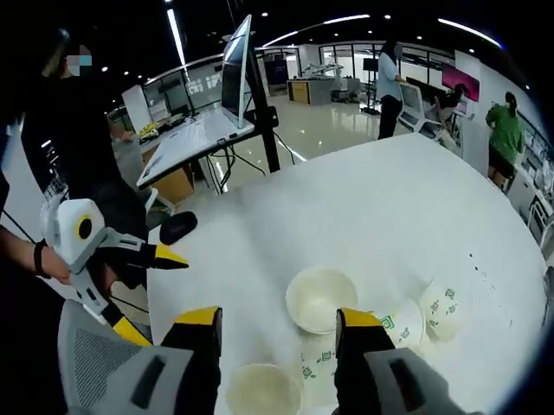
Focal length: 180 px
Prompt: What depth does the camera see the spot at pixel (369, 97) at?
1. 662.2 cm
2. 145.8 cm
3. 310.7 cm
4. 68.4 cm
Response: 3

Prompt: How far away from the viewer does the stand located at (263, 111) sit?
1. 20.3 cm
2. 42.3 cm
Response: 2

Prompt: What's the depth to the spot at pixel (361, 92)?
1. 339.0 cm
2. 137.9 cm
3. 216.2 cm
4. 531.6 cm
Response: 1

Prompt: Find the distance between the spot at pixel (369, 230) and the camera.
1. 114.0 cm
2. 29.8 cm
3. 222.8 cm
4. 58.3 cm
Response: 2

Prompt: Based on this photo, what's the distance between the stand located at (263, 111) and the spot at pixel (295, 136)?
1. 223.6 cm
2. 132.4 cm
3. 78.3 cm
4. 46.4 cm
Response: 1

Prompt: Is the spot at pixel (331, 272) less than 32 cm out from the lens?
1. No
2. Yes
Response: 2

